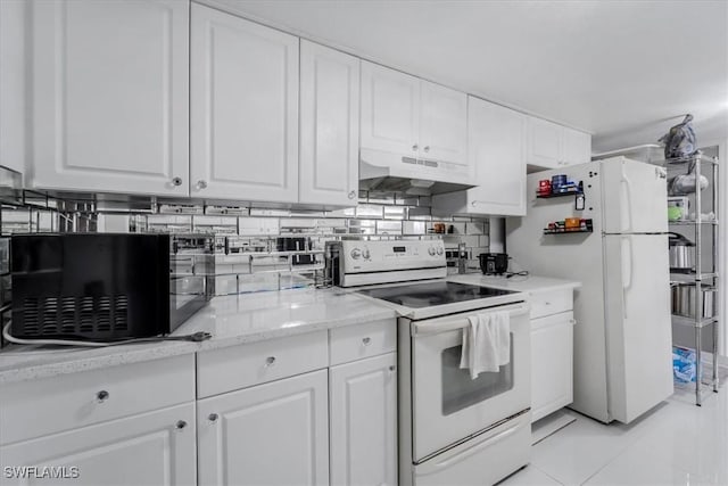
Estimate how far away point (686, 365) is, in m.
2.633
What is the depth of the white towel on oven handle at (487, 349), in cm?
146.7
